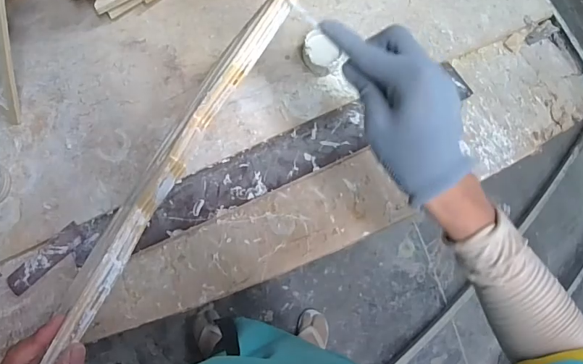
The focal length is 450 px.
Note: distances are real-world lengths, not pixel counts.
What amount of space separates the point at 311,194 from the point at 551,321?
0.363 metres

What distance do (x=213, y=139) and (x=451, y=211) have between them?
15.06 inches

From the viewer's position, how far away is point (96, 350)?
50.27 inches

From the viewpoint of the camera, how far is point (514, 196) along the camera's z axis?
5.023ft

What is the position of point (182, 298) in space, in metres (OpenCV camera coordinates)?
(-0.135, 0.149, 0.538)

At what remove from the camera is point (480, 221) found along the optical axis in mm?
307

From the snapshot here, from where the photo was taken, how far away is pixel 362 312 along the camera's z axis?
4.569 feet

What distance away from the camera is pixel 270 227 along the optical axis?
1.911 ft

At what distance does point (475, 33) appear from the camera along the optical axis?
70.2 centimetres

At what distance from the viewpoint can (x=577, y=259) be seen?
152.1 centimetres

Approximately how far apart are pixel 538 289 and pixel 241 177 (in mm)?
403

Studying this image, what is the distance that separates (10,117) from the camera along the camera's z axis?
0.561 meters

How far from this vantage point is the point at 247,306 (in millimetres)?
1360

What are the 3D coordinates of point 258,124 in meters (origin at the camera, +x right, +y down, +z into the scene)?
(-0.046, -0.081, 0.622)

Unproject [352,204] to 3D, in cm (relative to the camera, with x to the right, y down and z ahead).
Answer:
(8.2, 3.0, 59.7)
